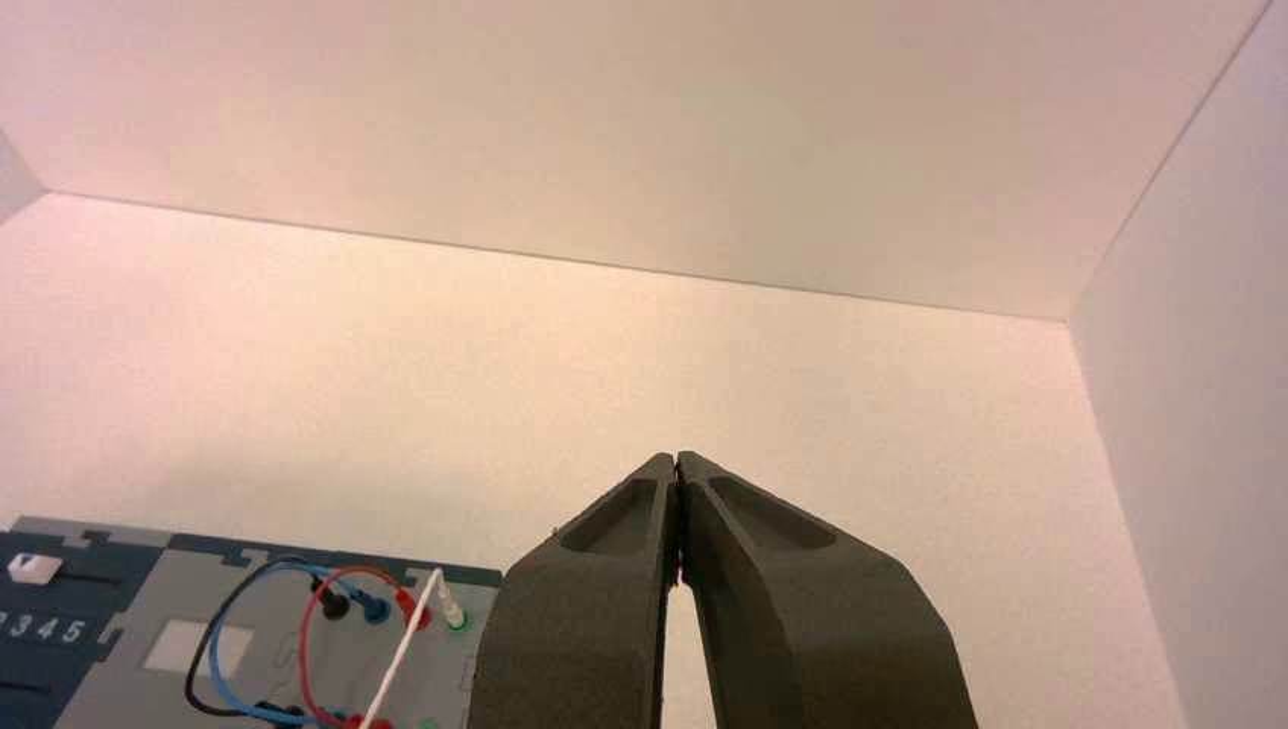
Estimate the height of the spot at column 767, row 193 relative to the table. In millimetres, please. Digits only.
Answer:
96
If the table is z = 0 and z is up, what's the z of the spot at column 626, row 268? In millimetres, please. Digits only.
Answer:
0
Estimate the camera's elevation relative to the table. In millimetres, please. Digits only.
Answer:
430
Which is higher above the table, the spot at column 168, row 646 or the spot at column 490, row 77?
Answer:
spot at column 490, row 77
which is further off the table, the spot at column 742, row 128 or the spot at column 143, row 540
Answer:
spot at column 742, row 128
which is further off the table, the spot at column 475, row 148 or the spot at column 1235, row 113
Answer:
spot at column 1235, row 113
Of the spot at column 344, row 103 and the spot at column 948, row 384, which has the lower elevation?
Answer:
spot at column 948, row 384
